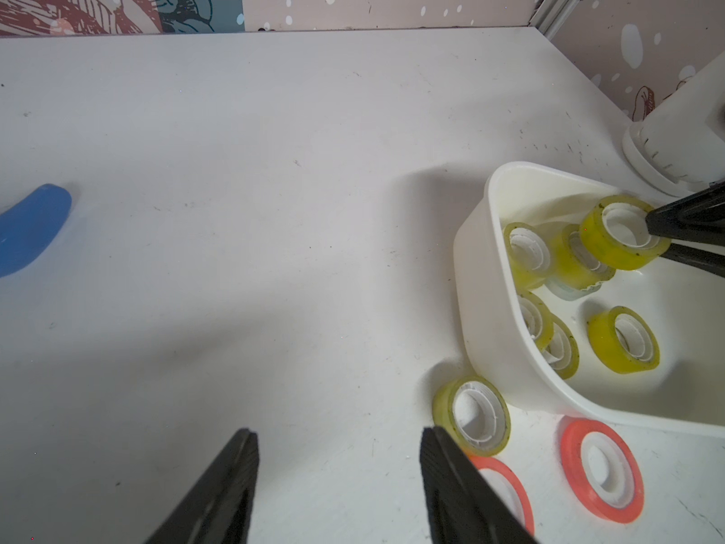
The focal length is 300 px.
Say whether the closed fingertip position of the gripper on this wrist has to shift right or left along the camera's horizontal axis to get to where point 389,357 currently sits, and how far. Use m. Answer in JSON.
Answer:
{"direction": "right", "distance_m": 0.023}

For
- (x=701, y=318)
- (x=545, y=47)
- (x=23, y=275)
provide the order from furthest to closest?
1. (x=545, y=47)
2. (x=701, y=318)
3. (x=23, y=275)

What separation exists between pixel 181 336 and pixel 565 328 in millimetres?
264

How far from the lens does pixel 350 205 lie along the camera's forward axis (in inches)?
9.97

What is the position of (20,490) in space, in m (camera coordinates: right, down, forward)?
(-0.151, 0.090, 0.125)

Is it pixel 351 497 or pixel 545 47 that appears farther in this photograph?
pixel 545 47

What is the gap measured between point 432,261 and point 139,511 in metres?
0.227

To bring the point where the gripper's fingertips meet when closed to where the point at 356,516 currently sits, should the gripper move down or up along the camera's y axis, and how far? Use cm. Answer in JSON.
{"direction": "down", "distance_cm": 7.1}

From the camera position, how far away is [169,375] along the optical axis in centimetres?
16.1

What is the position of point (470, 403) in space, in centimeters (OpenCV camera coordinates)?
(7.0, 8.0, 20.7)

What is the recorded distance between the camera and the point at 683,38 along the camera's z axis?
49.3cm

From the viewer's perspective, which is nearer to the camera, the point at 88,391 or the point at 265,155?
the point at 88,391

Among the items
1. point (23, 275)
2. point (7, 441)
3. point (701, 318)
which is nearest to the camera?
point (7, 441)

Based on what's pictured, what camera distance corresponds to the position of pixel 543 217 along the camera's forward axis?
271mm

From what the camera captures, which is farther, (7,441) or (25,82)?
(25,82)

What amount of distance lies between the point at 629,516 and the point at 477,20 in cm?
64.4

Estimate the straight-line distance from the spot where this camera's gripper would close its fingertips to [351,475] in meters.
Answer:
0.092

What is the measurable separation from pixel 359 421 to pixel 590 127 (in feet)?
1.649

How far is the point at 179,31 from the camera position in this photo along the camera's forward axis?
311 millimetres

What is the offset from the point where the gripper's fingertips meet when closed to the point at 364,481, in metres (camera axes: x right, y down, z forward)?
(0.007, 0.059, 0.074)

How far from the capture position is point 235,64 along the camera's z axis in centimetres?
28.7

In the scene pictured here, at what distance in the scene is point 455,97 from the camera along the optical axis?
38.0cm

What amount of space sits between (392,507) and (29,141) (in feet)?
1.047

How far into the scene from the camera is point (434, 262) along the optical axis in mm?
254

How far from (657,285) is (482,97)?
0.893 ft

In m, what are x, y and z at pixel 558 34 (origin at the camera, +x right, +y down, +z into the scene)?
(0.372, -0.426, 0.602)

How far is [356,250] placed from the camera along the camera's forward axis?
0.773 ft
